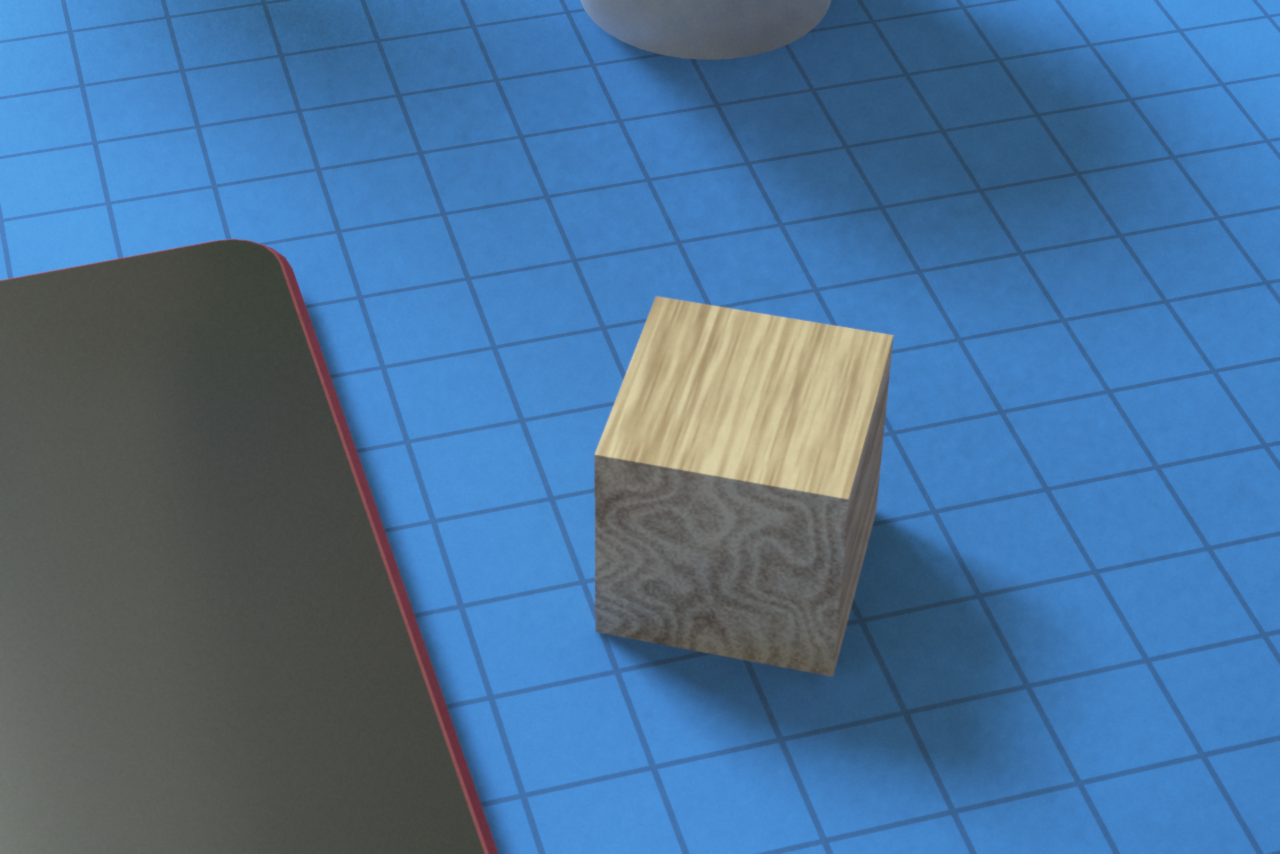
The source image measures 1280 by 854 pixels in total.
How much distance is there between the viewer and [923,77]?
47.5cm

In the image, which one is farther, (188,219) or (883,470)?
(188,219)

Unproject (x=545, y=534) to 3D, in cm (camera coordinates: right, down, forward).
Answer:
(-1.4, 1.6, 38.6)

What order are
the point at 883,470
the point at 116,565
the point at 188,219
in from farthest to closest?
the point at 188,219, the point at 883,470, the point at 116,565

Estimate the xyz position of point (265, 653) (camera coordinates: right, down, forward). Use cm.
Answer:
(-5.2, 3.1, 35.6)

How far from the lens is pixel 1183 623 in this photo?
37.3 cm

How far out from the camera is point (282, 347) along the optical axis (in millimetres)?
404

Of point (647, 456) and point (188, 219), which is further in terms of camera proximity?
point (188, 219)

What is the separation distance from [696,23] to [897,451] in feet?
0.363

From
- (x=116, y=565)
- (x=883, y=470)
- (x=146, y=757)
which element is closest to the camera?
(x=146, y=757)

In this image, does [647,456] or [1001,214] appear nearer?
[647,456]

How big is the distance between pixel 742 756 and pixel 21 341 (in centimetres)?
13.6

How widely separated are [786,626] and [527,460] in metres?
0.058

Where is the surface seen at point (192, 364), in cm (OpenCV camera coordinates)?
(-7.0, -1.0, 40.1)

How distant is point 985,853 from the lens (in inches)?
13.46

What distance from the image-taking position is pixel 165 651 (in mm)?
356

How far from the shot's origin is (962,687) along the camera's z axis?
364 mm

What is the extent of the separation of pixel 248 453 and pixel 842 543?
0.313ft

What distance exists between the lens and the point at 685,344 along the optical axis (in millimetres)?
365

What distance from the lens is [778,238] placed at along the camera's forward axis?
0.439 metres

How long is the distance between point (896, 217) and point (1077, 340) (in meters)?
0.042

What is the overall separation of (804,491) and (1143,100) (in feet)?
0.529

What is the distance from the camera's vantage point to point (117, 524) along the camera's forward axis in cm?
37.5
